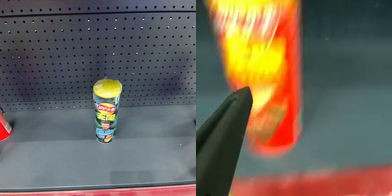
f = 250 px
[INFO] sensor-to-red can near (x=263, y=58) distance: 20.8 cm.
[INFO] sensor-to-point at (x=366, y=63) distance: 42.0 cm.
[INFO] sensor-to-point at (x=337, y=181) distance: 26.5 cm.
